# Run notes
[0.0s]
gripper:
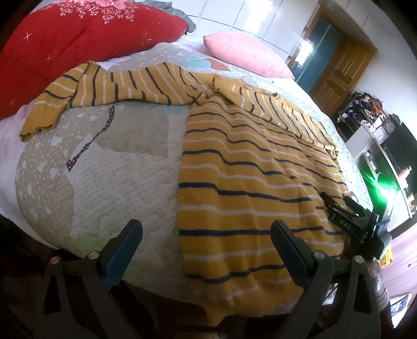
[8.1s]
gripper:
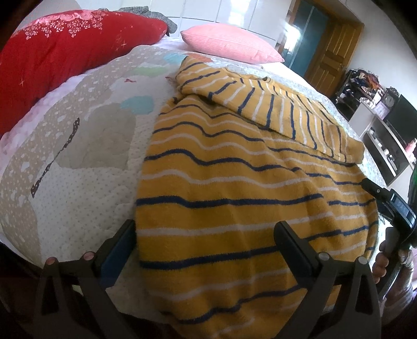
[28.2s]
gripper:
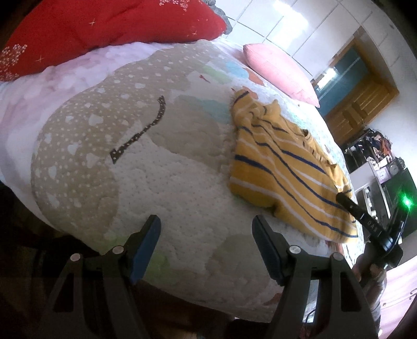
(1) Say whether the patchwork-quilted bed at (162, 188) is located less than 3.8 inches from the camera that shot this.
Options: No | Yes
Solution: No
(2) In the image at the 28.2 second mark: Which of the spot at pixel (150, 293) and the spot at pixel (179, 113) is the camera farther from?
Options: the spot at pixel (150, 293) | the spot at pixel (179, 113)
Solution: the spot at pixel (179, 113)
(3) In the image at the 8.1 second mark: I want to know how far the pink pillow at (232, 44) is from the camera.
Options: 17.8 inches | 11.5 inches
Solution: 17.8 inches
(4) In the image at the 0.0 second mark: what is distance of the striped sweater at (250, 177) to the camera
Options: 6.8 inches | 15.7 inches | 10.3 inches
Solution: 6.8 inches
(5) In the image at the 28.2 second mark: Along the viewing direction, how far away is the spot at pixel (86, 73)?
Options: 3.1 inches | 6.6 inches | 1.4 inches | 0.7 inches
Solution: 6.6 inches
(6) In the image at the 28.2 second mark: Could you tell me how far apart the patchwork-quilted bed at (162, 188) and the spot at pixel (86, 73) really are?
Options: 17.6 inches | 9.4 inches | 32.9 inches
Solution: 9.4 inches
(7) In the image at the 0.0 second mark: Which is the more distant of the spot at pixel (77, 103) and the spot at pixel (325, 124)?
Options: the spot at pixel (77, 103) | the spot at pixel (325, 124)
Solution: the spot at pixel (325, 124)
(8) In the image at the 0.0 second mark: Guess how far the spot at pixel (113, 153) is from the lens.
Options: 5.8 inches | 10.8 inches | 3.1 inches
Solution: 5.8 inches
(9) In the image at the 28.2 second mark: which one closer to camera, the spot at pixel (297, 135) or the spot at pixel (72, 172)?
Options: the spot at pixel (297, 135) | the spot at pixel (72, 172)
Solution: the spot at pixel (72, 172)
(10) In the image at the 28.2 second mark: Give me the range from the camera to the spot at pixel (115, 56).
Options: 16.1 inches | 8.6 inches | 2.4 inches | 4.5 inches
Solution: 8.6 inches
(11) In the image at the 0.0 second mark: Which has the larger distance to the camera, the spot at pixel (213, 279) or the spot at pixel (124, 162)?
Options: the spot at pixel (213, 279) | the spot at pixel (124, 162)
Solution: the spot at pixel (124, 162)
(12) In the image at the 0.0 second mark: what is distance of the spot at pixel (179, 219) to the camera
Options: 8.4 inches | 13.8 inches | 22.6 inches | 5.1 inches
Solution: 5.1 inches
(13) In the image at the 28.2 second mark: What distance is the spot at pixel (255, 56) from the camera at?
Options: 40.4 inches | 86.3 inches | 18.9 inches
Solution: 18.9 inches
